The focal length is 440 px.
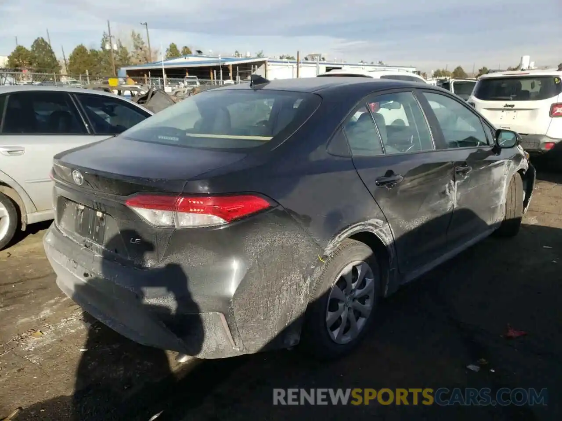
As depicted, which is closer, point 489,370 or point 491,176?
point 489,370

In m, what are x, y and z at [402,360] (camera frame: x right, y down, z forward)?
(0.80, 0.98, 2.86)

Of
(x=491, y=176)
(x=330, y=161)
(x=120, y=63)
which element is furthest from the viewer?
(x=120, y=63)

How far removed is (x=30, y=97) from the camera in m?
4.71

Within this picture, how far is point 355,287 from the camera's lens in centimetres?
283

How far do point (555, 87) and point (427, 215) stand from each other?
6446 millimetres

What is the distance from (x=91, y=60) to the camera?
6719 centimetres

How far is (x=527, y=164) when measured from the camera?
490 cm

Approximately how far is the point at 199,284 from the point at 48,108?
3777 mm

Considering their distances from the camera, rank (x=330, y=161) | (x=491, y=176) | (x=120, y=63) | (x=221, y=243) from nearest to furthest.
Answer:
(x=221, y=243), (x=330, y=161), (x=491, y=176), (x=120, y=63)

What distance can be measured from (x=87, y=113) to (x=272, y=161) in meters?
3.62

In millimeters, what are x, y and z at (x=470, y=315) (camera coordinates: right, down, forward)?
(1493, 827, 3432)

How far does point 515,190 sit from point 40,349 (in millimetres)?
4680

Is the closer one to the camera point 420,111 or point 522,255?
point 420,111

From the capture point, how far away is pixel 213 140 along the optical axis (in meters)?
2.62

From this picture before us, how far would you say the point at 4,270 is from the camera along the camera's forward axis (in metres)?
4.15

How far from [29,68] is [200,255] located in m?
56.7

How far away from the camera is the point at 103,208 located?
2305 millimetres

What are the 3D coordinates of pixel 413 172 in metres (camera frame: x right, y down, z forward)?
(0.93, -0.27, 3.06)

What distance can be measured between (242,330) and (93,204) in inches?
41.8

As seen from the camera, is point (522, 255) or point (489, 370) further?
point (522, 255)

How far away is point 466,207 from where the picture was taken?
3.74 m

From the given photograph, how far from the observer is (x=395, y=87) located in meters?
3.27
